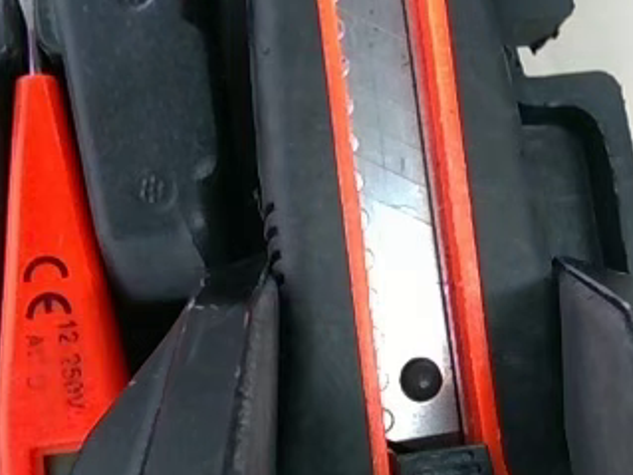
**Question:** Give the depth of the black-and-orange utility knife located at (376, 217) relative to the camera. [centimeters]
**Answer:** 9.8

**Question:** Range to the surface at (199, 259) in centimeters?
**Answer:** 10.5

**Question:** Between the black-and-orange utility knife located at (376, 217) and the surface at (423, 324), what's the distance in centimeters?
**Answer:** 1.5

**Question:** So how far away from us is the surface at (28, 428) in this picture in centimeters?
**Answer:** 9.8

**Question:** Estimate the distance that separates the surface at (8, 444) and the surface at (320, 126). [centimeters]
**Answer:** 5.5

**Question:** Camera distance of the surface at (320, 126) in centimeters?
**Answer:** 9.8

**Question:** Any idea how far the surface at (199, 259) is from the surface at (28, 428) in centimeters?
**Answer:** 3.0

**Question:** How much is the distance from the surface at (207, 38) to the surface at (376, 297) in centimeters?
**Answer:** 4.4

